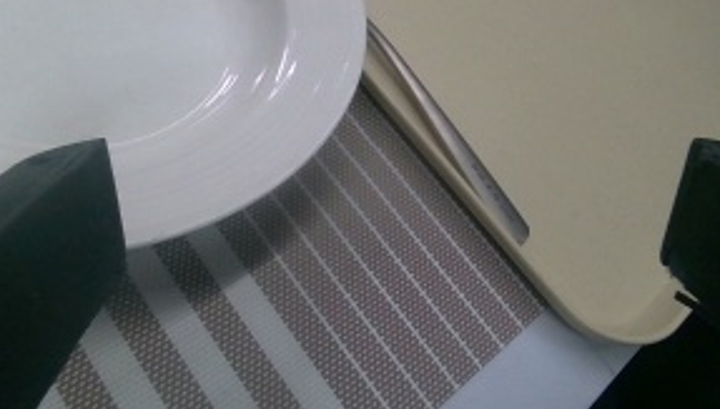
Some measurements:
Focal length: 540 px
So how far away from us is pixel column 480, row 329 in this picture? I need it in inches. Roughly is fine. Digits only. 8
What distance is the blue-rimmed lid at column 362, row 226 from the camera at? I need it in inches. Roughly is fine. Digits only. blue-rimmed lid not visible
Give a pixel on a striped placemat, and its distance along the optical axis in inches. column 329, row 322, 7 inches
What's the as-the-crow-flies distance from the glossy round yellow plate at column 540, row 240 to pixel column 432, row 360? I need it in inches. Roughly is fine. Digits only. no glossy round yellow plate in view
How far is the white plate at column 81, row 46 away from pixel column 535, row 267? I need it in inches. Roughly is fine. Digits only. 8
